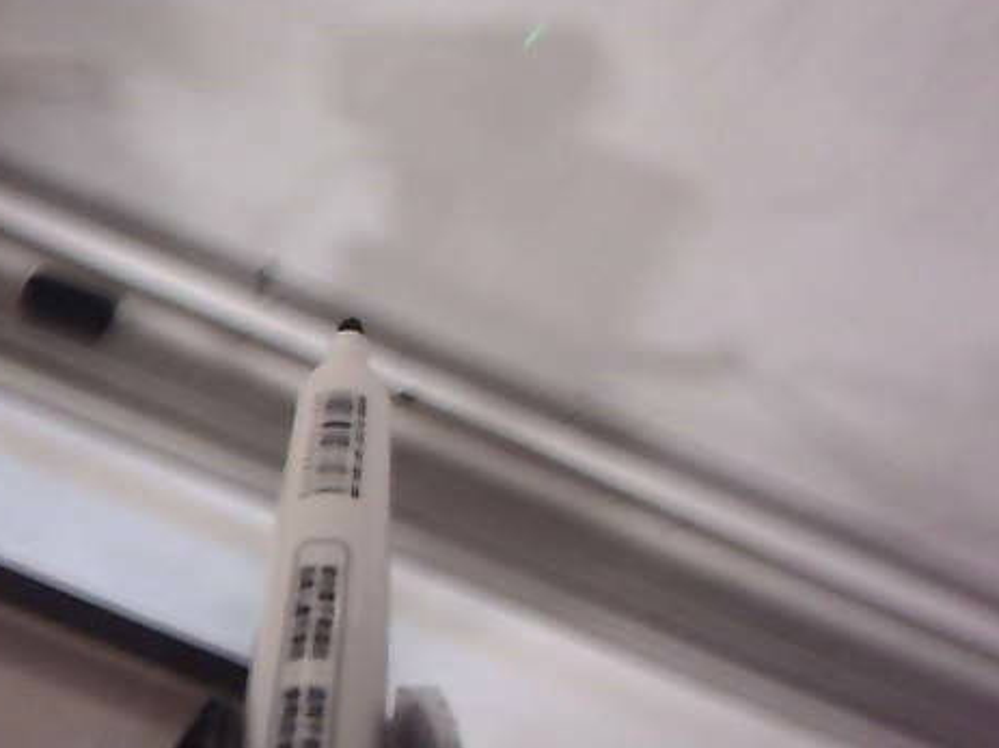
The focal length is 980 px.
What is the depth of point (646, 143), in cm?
30.0
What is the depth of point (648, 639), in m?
0.369
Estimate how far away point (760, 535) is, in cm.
39.9
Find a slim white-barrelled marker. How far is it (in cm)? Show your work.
Pixel: (322, 570)
Edges: (268, 595), (388, 603)
Apparent span = sqrt((388 - 268)**2 + (603 - 595)**2) = 120 px
Actual span ~ 1.4 cm
Depth = focal length * actual span / apparent span = 980 * 1.4 / 120 = 11.4 cm
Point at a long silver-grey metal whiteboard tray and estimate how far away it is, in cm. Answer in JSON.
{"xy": [600, 524], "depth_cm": 39.9}
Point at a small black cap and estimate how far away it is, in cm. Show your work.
Pixel: (65, 300)
Edges: (23, 291), (113, 323)
Apparent span = sqrt((113 - 23)**2 + (323 - 291)**2) = 96 px
Actual span ~ 3.6 cm
Depth = focal length * actual span / apparent span = 980 * 3.6 / 96 = 36.8 cm
